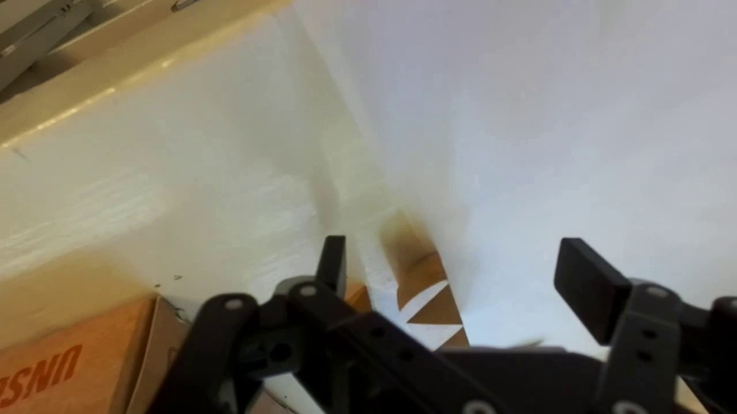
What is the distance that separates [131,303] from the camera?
0.173m

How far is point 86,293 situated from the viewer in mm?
167

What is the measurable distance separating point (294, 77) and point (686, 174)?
0.568ft

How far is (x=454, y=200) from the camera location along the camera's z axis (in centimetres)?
17.1

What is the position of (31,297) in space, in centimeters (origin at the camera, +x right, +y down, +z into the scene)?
(-13.2, 3.4, 16.4)

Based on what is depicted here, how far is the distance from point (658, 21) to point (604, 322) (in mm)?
98

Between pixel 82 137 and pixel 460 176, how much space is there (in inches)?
4.98

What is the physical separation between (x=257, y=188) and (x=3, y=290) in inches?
4.14

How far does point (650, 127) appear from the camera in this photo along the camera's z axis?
0.164 m

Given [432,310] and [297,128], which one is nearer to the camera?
[297,128]

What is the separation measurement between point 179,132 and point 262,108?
0.027m

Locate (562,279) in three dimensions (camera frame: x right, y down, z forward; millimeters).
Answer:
(70, 26, 156)

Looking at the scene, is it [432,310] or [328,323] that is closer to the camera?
[328,323]

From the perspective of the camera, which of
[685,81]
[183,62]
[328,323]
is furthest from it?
[685,81]

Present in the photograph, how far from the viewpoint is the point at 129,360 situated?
5.91 inches

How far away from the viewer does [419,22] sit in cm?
12.3

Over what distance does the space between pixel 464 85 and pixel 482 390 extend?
9.8 centimetres

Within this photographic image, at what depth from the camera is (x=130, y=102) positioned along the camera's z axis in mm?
122

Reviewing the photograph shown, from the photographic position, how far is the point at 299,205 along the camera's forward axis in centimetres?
15.8

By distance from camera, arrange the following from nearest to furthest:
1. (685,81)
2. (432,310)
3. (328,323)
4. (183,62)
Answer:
(328,323) < (183,62) < (685,81) < (432,310)

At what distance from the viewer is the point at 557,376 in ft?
0.288

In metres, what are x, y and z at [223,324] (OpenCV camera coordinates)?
(-0.035, 0.028, 0.101)

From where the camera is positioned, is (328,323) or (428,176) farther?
(428,176)
